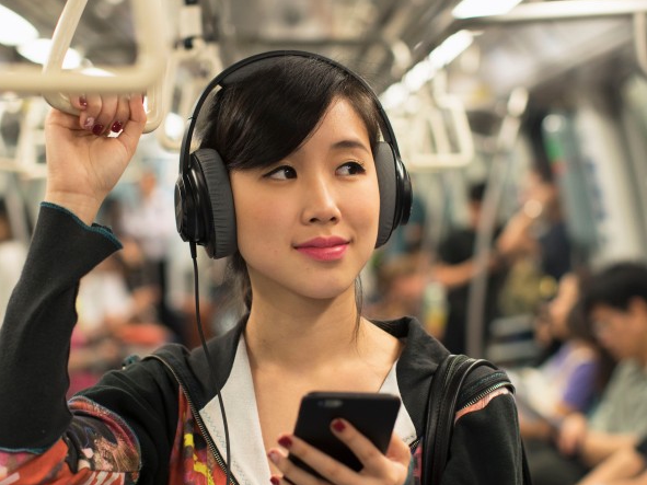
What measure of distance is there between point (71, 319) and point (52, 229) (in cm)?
12

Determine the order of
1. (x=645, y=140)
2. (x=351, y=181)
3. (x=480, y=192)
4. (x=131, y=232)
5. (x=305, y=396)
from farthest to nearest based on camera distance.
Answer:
(x=131, y=232), (x=480, y=192), (x=645, y=140), (x=351, y=181), (x=305, y=396)

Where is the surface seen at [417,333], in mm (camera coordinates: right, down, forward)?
(144, 140, 1492)

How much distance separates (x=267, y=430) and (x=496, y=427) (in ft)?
1.10

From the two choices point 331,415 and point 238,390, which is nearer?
point 331,415

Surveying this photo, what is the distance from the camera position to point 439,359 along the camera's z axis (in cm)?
145

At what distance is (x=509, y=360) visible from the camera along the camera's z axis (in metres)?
7.25

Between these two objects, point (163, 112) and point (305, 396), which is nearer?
point (305, 396)

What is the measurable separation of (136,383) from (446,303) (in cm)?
587

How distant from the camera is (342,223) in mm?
1347

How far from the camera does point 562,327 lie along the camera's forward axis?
236 inches

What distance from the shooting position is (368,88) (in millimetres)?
1476

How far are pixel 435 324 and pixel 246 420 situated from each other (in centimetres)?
690

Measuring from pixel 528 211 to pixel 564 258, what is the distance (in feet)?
1.81

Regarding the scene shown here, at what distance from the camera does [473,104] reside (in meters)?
7.43

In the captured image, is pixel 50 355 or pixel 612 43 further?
pixel 612 43

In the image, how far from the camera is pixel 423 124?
13.4 feet

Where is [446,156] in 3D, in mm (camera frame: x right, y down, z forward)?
(459, -325, 3660)

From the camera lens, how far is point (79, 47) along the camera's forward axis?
14.0 ft

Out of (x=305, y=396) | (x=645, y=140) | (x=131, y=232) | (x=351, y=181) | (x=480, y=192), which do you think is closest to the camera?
(x=305, y=396)

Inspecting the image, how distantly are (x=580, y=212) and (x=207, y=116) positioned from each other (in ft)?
16.3

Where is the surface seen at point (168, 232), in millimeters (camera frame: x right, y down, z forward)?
(-1790, -114, 10994)

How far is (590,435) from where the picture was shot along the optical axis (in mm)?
4636
